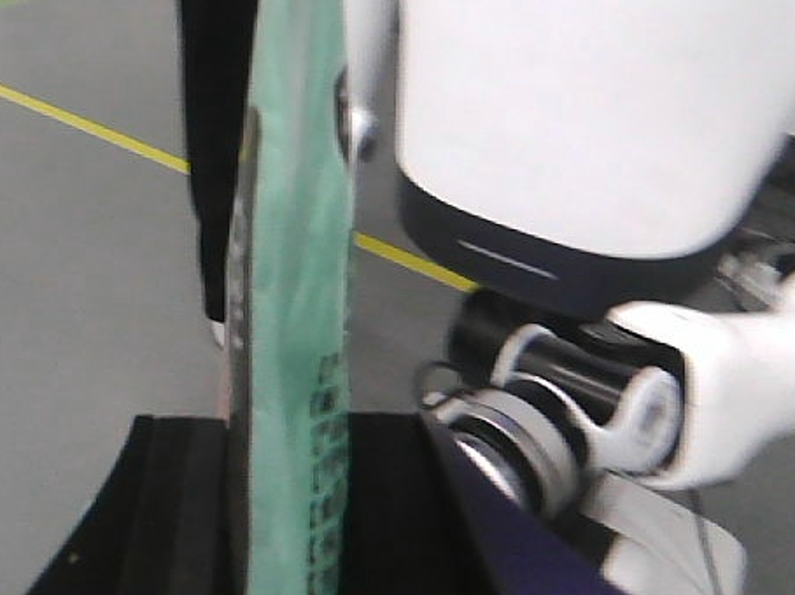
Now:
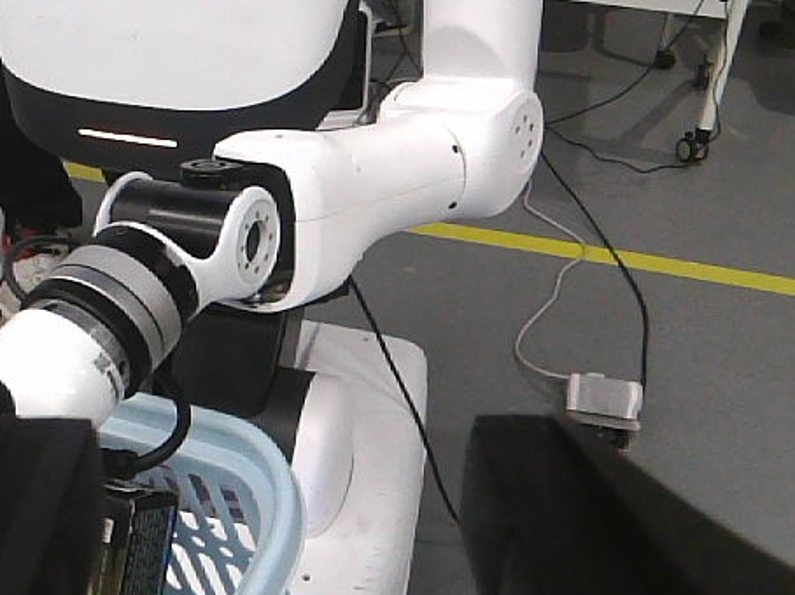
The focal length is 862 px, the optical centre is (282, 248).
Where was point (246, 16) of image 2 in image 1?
[659, 174]
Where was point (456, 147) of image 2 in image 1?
out of view
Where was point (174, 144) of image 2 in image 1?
[550, 276]
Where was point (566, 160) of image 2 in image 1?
out of view
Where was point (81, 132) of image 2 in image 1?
[460, 242]
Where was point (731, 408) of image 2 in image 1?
out of view
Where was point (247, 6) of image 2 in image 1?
[664, 164]
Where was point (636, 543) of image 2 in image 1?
on the gripper
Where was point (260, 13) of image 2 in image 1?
[674, 173]
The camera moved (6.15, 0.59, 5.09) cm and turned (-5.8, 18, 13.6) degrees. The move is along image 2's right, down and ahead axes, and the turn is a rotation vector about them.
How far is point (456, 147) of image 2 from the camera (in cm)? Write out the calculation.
Same point in image 1: out of view, so can't triangulate
Depth by eye ≈ 55.0 cm
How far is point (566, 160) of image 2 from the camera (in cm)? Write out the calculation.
Same point in image 1: out of view, so can't triangulate
Depth by eye ≈ 221.8 cm
